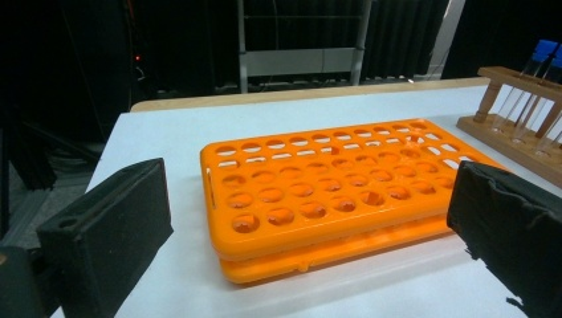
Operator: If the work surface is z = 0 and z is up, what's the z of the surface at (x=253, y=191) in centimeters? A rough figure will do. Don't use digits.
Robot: five centimetres
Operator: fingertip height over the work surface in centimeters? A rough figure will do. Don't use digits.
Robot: eleven centimetres
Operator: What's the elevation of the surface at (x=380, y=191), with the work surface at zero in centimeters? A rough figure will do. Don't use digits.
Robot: five centimetres
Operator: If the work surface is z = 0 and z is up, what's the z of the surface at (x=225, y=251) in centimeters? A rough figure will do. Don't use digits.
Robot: four centimetres
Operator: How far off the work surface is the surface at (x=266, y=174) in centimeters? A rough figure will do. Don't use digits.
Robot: five centimetres
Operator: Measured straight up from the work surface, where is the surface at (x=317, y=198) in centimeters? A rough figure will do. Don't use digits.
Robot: five centimetres
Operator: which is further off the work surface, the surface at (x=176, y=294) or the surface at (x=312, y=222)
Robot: the surface at (x=312, y=222)
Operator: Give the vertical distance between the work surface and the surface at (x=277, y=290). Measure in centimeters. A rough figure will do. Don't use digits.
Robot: zero centimetres
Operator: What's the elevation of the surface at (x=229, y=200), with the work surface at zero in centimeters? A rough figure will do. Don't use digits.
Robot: five centimetres
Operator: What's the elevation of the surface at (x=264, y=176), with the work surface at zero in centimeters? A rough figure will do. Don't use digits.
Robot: four centimetres
